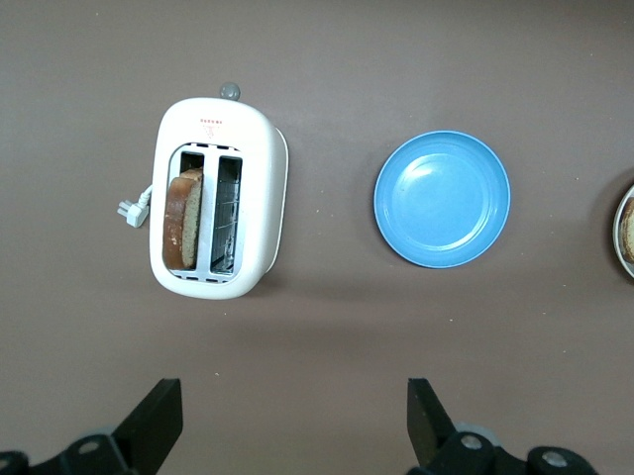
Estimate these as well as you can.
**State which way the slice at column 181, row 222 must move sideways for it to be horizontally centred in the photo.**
right

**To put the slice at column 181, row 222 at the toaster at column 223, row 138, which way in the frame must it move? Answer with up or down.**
up

